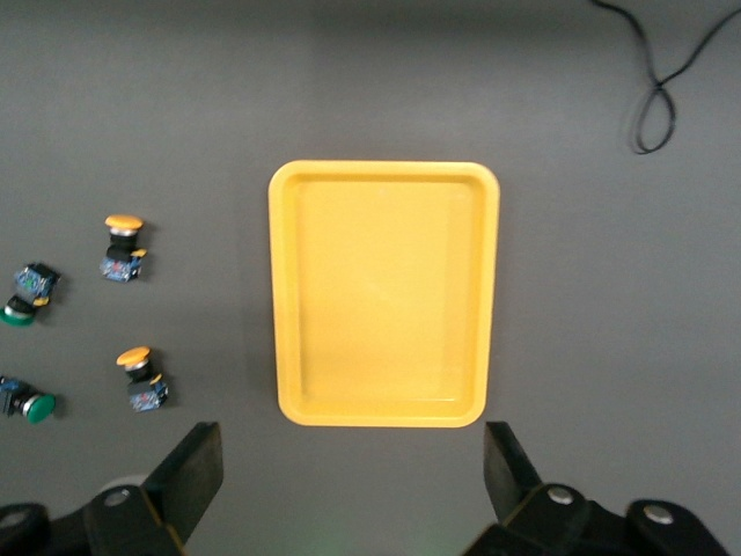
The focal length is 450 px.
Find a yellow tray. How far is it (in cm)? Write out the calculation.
Position in the image: (287, 290)
Edge pixels: (380, 427), (384, 161)
Apparent span = √((384 - 380)² + (427 - 161)²) = 266 px
Real span ≈ 33.9 cm
Distance = focal length · real span / apparent span = 450 · 33.9 / 266 = 57.3 cm
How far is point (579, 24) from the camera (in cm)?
50.4
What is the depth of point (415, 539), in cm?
65.6
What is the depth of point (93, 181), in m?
0.56
